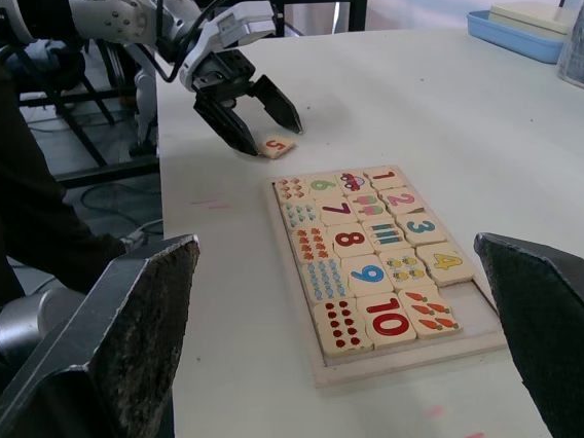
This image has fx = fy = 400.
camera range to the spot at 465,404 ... 19.8 centimeters
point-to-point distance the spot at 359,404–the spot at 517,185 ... 25.9 centimeters
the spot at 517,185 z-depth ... 35.3 centimeters
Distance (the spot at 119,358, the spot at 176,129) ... 42.5 centimeters
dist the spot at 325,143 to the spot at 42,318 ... 32.6 centimeters
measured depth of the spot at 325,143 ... 42.1 centimeters
